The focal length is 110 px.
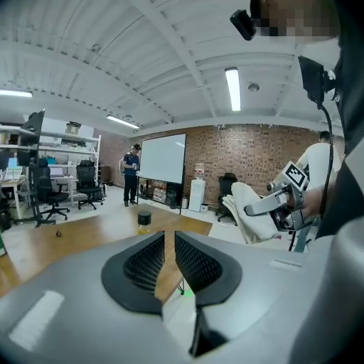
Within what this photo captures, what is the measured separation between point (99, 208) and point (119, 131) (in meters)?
3.390

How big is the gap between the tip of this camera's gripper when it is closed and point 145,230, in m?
0.156

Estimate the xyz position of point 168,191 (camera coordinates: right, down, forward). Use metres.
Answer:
(-0.406, 0.264, 3.142)

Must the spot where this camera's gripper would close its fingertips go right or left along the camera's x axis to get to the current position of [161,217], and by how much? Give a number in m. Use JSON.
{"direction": "left", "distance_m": 0.131}

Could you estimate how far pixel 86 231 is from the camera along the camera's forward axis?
1.176ft

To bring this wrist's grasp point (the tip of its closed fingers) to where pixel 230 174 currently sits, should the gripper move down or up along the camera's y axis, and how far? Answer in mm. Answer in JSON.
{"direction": "up", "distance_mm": 237}

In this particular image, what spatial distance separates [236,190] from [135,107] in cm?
373.1

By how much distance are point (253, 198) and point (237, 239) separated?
2.002 meters

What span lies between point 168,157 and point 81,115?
3.432 metres

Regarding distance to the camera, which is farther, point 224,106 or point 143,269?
point 224,106

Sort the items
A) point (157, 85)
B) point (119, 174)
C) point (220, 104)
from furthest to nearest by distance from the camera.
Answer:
point (119, 174), point (220, 104), point (157, 85)

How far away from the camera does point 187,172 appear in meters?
3.353

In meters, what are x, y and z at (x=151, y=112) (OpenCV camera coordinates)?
(-0.993, -2.339, 3.135)

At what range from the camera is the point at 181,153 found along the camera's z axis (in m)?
1.882

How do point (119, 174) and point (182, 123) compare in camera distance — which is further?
point (119, 174)

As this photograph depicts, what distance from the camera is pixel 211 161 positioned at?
3077 mm

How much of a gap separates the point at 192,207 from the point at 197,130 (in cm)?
234.3

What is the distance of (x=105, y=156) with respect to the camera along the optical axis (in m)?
5.330

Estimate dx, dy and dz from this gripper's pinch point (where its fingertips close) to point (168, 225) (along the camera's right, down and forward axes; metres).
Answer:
(-0.071, 0.198, 0.474)

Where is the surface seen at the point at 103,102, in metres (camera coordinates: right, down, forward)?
(-2.244, -2.357, 2.224)

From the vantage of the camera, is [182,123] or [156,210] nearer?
[156,210]

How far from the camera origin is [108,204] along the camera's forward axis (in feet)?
8.100

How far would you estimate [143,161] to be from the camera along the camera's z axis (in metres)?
2.289

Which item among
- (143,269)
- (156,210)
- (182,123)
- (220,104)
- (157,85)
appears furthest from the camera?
(182,123)

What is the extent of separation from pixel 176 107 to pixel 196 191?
2.570 metres

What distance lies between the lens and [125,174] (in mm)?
2425

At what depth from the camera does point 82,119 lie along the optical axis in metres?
2.400
